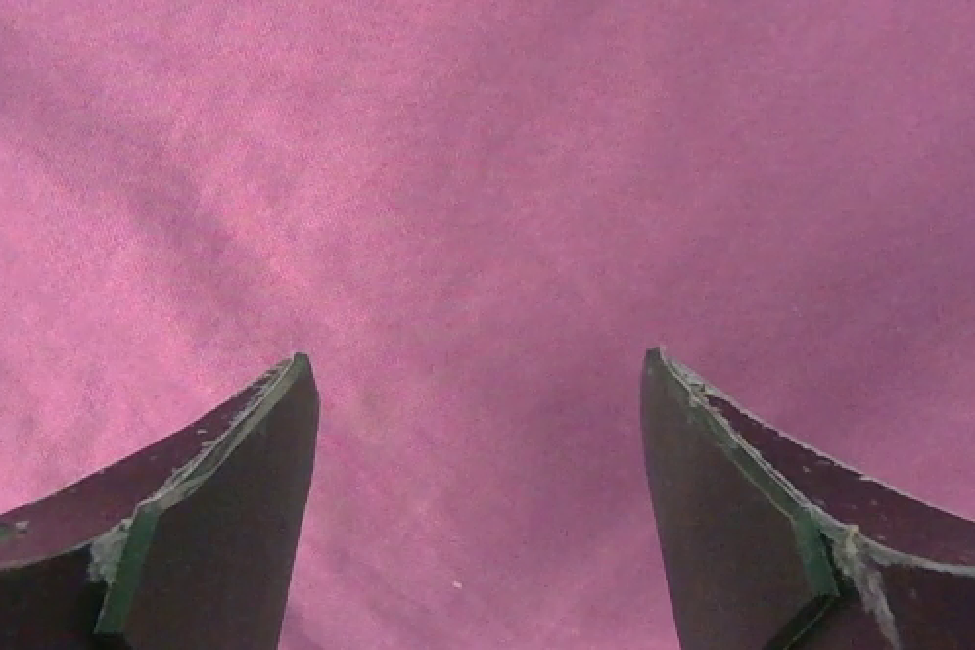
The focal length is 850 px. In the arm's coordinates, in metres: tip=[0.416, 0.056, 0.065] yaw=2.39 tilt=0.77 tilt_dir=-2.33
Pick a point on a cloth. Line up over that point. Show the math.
Cloth: pixel (463, 100)
Spot straight below the gripper: (476, 325)
Gap right in the picture ≈ -0.003 m
Gap up in the picture ≈ 0.053 m
Picture right, in the arm's axes = (cos(yaw), sin(yaw)) = (cos(2.39), sin(2.39)) = (-0.731, 0.683)
Picture up, in the arm's axes = (-sin(yaw), cos(yaw)) = (-0.683, -0.731)
Move = gap right × picture right + gap up × picture up = -0.003 × (-0.731, 0.683) + 0.053 × (-0.683, -0.731) = (-0.034, -0.041) m
Target = tip + move = (0.416, 0.056) + (-0.034, -0.041) = (0.382, 0.015) m
Length of the move = √((-0.034)² + (-0.041)²) = 0.053 m
Lined up before moving (within 0.02 m)? 0.053 ≥ 0.02, so no
